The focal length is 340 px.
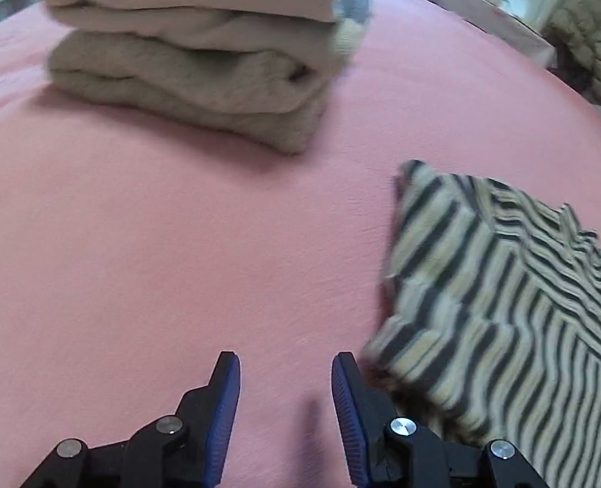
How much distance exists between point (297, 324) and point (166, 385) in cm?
6.5

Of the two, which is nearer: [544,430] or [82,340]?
[82,340]

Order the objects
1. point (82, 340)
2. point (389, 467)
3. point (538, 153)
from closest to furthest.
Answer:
point (389, 467) → point (82, 340) → point (538, 153)

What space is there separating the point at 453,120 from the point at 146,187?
0.315m

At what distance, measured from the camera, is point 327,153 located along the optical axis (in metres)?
0.237

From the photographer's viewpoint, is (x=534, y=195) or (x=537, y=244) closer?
(x=537, y=244)

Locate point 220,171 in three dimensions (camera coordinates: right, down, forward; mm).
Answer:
(-47, -44, 197)

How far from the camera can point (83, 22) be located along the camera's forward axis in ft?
0.538

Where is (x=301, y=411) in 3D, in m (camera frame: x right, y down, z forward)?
(0.001, 0.069, 0.129)

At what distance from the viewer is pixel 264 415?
0.407 feet

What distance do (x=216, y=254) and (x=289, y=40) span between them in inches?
5.04

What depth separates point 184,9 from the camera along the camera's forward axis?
0.524 feet

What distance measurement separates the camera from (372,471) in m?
0.059

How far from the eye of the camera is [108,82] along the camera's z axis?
0.204 metres

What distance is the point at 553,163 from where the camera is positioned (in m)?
0.379

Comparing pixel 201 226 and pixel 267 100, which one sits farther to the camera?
pixel 267 100

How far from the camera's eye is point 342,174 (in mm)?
226

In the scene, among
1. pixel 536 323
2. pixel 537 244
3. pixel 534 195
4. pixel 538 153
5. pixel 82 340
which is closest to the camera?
pixel 82 340

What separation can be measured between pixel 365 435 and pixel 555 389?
0.183m

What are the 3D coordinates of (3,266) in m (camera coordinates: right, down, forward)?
(-0.148, 0.006, 0.121)

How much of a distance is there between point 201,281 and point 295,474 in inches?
3.75

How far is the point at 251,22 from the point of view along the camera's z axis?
165 mm

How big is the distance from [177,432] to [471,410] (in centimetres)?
13.2
